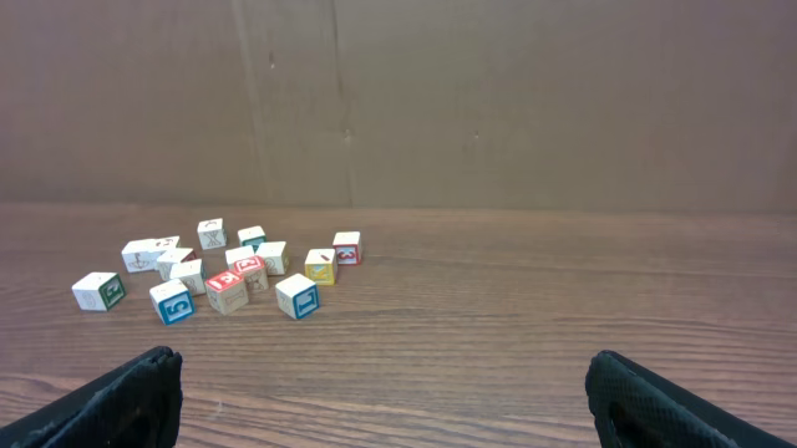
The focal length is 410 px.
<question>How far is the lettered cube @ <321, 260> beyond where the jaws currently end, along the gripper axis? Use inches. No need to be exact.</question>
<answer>about 12 inches</answer>
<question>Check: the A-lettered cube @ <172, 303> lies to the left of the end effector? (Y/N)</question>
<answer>Y</answer>
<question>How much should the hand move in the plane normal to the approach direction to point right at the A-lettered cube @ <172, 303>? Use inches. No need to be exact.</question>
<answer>9 inches left, then 7 inches down</answer>
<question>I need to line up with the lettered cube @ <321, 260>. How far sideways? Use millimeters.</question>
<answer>82 millimeters left</answer>
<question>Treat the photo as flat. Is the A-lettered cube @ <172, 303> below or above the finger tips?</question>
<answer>above</answer>
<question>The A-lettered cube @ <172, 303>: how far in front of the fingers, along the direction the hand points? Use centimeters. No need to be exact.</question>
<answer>about 26 centimeters</answer>
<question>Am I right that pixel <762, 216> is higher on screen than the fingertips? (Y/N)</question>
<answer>Y</answer>
